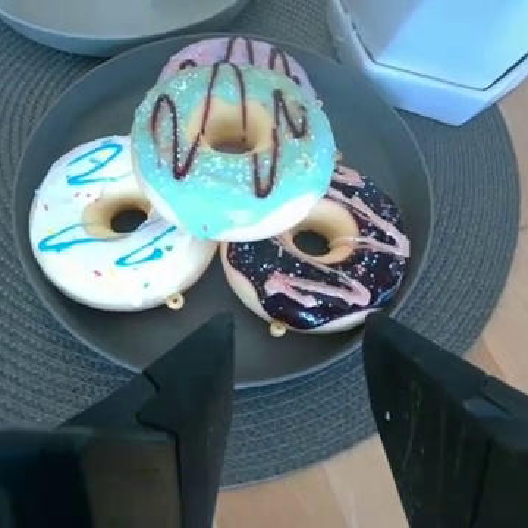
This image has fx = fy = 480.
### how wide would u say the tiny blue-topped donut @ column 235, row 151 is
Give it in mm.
79 mm

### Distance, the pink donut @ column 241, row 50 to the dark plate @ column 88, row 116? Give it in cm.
The distance is about 8.8 cm.

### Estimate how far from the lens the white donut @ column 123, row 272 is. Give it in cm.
Estimated at 19.2 cm.

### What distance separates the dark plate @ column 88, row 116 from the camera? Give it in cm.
The dark plate @ column 88, row 116 sits about 25.0 cm away.

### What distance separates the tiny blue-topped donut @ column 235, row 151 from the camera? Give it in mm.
The camera is 196 mm from the tiny blue-topped donut @ column 235, row 151.

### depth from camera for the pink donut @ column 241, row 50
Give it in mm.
Looks like 250 mm.

